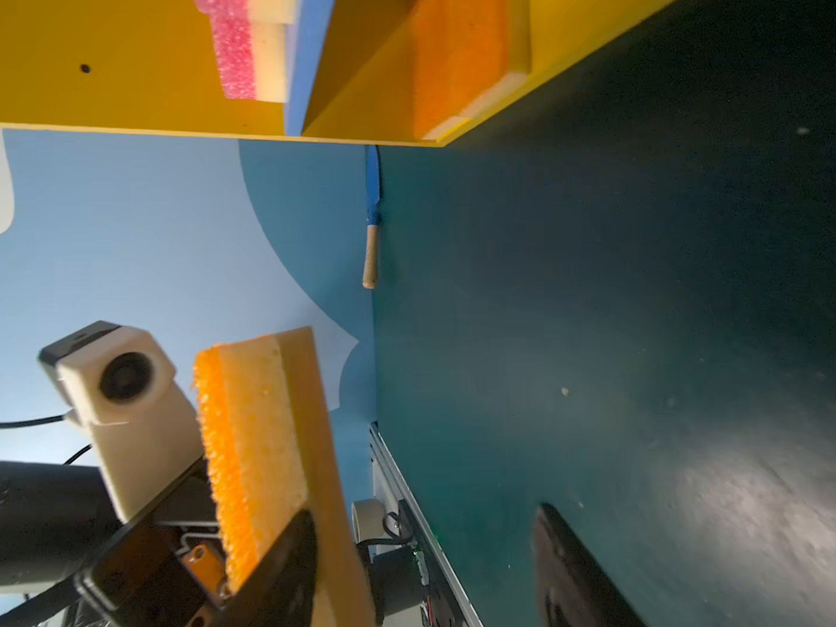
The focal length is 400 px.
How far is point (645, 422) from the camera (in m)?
0.191
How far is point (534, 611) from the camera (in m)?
0.297
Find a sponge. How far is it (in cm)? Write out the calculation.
Position in the image: (273, 471)
Edges: (220, 531), (344, 503)
Size in the image = √((344 − 220)² + (531 − 503)²) = 127 px
Actual size ≈ 3.0 cm
Depth = focal length × actual size ÷ size in the image = 400 × 3.0 ÷ 127 = 9.4 cm
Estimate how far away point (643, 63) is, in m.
0.177
